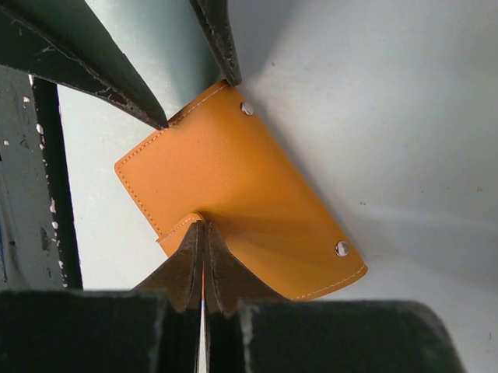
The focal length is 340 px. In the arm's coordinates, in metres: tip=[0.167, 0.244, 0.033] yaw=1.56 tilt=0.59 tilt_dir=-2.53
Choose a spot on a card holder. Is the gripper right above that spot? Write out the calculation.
Card holder: at (210, 170)
Where the gripper would land: (219, 201)
Error right in the image ~ 0.001 m
Error up in the image ~ 0.023 m
Image right, in the arm's axes = (cos(yaw), sin(yaw)) = (cos(1.56), sin(1.56)) = (0.011, 1.000)
Image up, in the arm's axes = (-sin(yaw), cos(yaw)) = (-1.000, 0.011)
Move = error right * image right + error up * image up = 0.001 * (0.011, 1.000) + 0.023 * (-1.000, 0.011) = (-0.023, 0.001) m
Target = tip + move = (0.167, 0.244) + (-0.023, 0.001) = (0.144, 0.245) m
Length of the move = sqrt((-0.023)**2 + 0.001**2) = 0.023 m
Lined up (within 0.02 m)? 0.023 >= 0.02, so no
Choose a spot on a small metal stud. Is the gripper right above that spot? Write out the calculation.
Small metal stud: at (343, 248)
Where the gripper would land: (219, 201)
Error right in the image ~ 0.060 m
Error up in the image ~ -0.005 m
Image right, in the arm's axes = (cos(yaw), sin(yaw)) = (cos(1.56), sin(1.56)) = (0.011, 1.000)
Image up, in the arm's axes = (-sin(yaw), cos(yaw)) = (-1.000, 0.011)
Move = error right * image right + error up * image up = 0.060 * (0.011, 1.000) + (-0.005) * (-1.000, 0.011) = (0.006, 0.060) m
Target = tip + move = (0.167, 0.244) + (0.006, 0.060) = (0.173, 0.304) m
Length of the move = sqrt(0.006**2 + 0.060**2) = 0.060 m
Lined up (within 0.02 m)? 0.060 >= 0.02, so no
